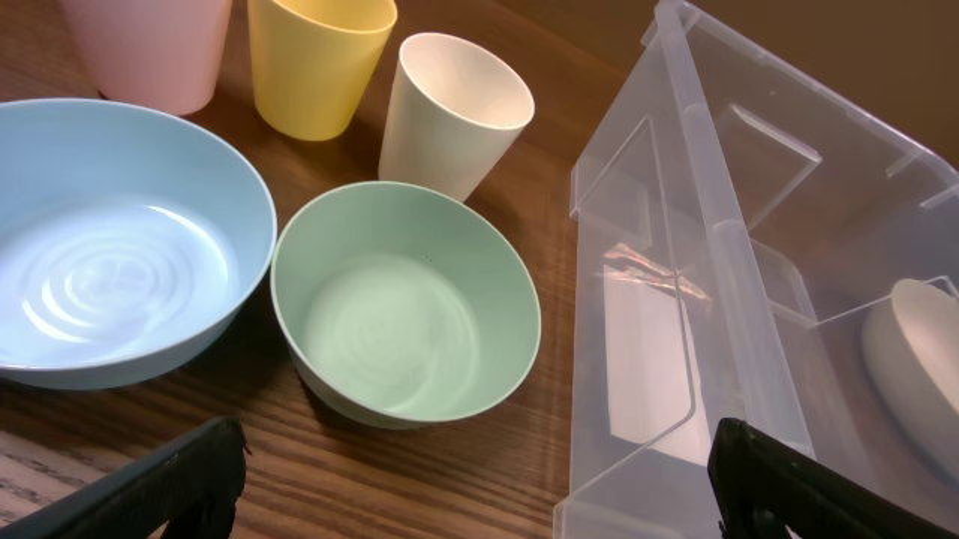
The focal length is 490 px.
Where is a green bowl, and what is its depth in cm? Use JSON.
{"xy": [405, 306], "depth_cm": 25.0}
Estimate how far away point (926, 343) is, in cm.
32.7
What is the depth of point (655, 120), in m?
0.264
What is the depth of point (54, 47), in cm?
25.7
